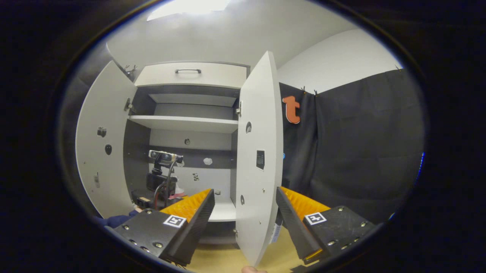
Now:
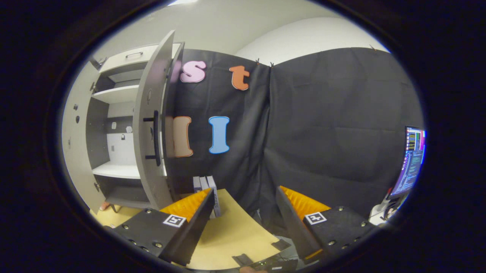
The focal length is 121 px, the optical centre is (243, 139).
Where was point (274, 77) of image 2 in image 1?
[319, 107]
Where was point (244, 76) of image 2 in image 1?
[296, 108]
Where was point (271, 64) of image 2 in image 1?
[315, 92]
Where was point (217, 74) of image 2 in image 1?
hidden
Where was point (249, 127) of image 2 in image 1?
[302, 161]
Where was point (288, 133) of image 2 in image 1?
[337, 165]
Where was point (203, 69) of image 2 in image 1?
hidden
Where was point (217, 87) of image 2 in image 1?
hidden
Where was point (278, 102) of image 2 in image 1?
[327, 134]
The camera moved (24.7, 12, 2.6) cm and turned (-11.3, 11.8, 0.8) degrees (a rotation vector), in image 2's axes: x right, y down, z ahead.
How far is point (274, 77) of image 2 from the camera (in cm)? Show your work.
Same point in image 1: (319, 107)
Lens distortion: too large to triangulate
Estimated depth ≈ 102.4 cm
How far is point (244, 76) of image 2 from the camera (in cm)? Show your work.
Same point in image 1: (296, 108)
Lens distortion: too large to triangulate
Estimated depth ≈ 95.0 cm
